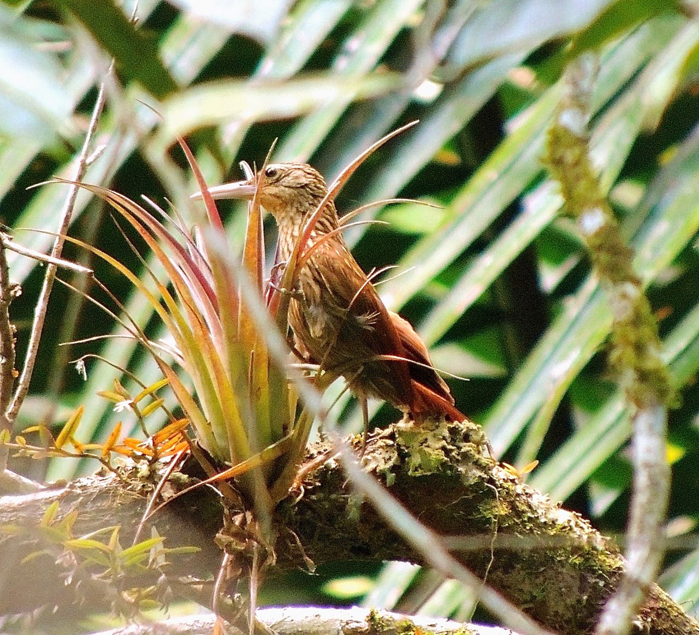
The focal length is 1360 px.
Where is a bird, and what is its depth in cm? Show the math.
Pixel: (343, 301)
Endpoints: (261, 169), (421, 420)
Span in the image = sqrt((421 - 261)^2 + (420 - 169)^2) = 298 px
Real span ≈ 17.5 cm
Depth = focal length * real span / span in the image = 1360 * 17.5 / 298 = 79.9 cm
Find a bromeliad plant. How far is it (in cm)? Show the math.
Pixel: (230, 352)
Endpoints: (181, 143), (251, 615)
Span in the image = sqrt((251 - 181)^2 + (615 - 143)^2) = 477 px
Real span ≈ 23.8 cm
Depth = focal length * real span / span in the image = 1360 * 23.8 / 477 = 67.9 cm
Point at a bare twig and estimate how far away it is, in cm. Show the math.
Pixel: (51, 267)
Endpoints: (12, 420), (110, 69)
Span in the image = sqrt((110 - 12)^2 + (420 - 69)^2) = 364 px
Real span ≈ 18.2 cm
Depth = focal length * real span / span in the image = 1360 * 18.2 / 364 = 68.0 cm
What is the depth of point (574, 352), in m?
0.814
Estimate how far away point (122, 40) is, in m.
0.392
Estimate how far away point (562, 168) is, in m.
0.515
